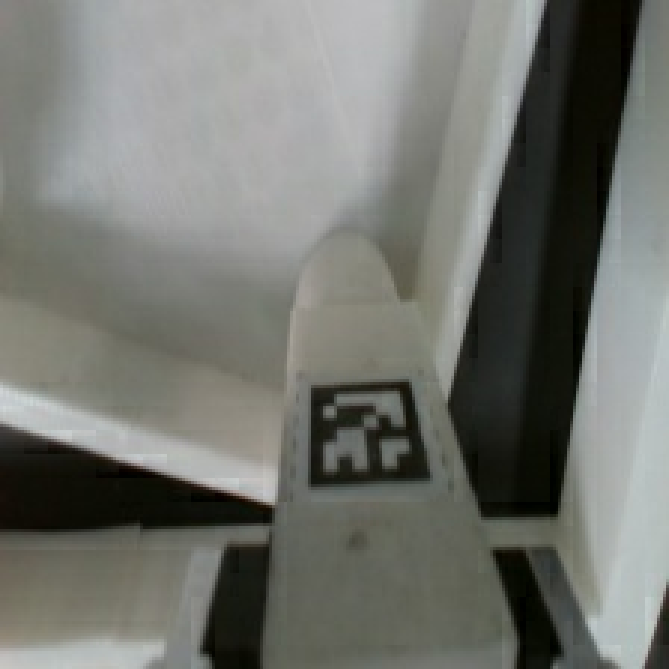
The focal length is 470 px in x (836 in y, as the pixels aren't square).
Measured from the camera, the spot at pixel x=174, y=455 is one hundred thirty-two millimetres away.
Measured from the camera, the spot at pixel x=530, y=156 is one hundred forty-five millimetres away.
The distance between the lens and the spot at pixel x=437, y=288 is one hundred thirty-five millimetres.
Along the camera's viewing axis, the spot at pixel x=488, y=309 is one hundred fifty-six millimetres out.
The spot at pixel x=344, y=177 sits one hundred forty millimetres from the camera.
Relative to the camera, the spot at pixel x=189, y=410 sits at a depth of one hundred forty millimetres.
